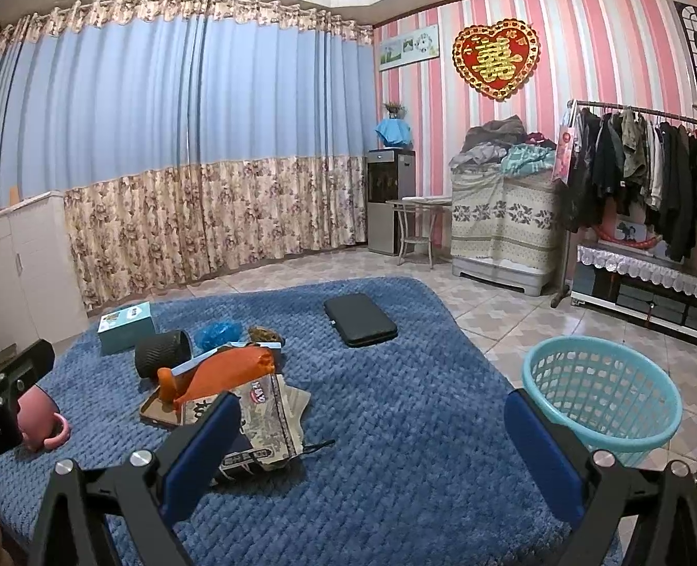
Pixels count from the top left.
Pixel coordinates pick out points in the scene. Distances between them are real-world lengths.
The spot at pixel [298, 336] and the spot at pixel [298, 431] sit about 0.2 m from each other.
For the spot at pixel [316, 195] versus the spot at pixel [185, 119], closer to the camera is the spot at pixel [185, 119].
In this photo, of the spot at pixel [423, 250] and the spot at pixel [105, 300], the more distant one is the spot at pixel [423, 250].
Checking the spot at pixel [298, 431] against the spot at pixel [298, 336], the one with less depth is the spot at pixel [298, 431].
Relative to the camera, the spot at pixel [629, 331] sits at a depth of 1.3 m.
Taking depth into account, the spot at pixel [185, 119] and the spot at pixel [423, 250] are 2.4 m apart.
